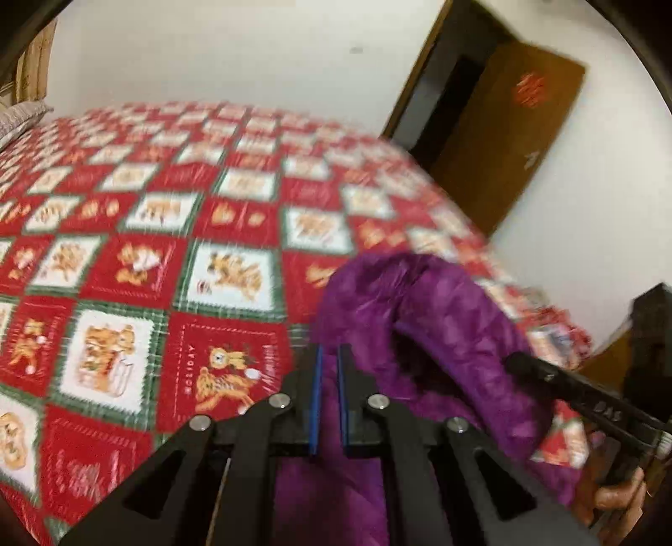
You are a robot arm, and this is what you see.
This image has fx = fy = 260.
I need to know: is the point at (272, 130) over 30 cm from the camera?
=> Yep
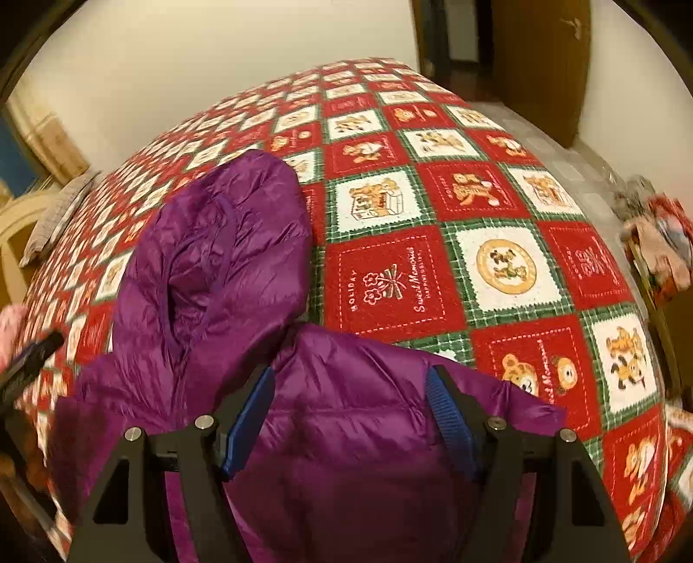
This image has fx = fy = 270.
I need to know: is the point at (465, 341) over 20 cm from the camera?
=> Nope
